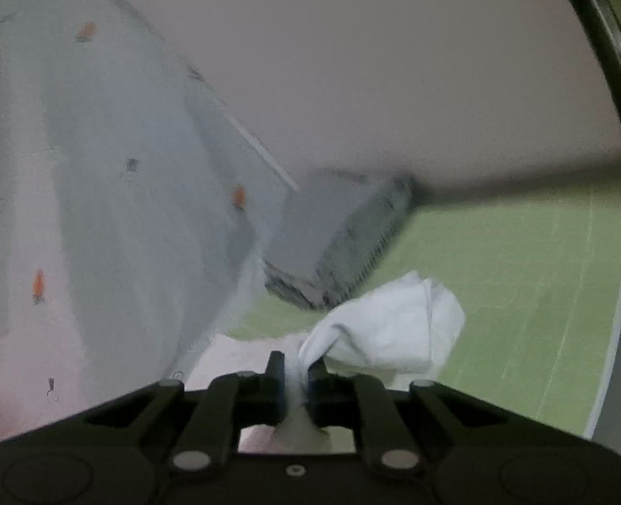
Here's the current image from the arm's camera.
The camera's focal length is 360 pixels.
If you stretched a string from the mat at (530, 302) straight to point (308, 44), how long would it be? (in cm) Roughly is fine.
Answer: roughly 44 cm
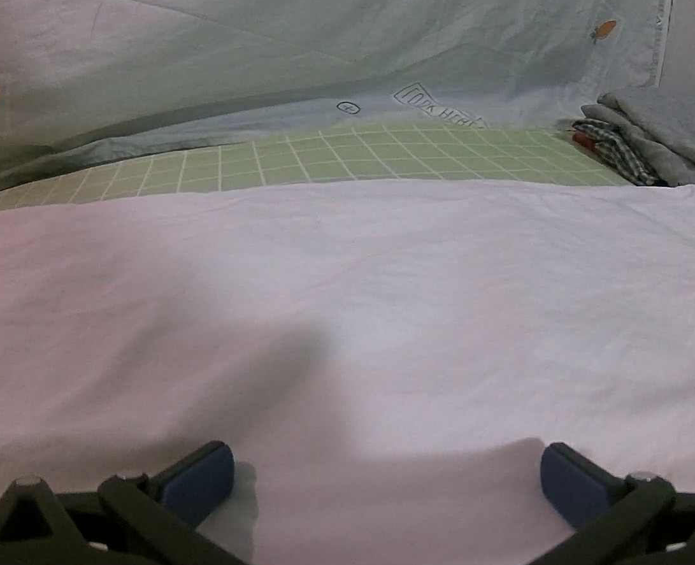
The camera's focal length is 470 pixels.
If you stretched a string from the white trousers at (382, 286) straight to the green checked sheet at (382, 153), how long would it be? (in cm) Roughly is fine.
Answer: roughly 28 cm
